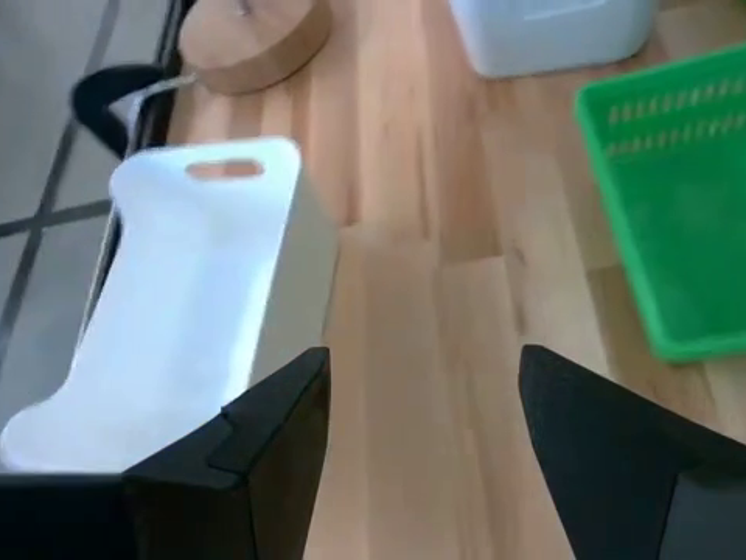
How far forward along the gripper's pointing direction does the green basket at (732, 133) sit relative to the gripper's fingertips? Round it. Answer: approximately 21 cm
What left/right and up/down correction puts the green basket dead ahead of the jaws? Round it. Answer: right: 19 cm, then up: 4 cm
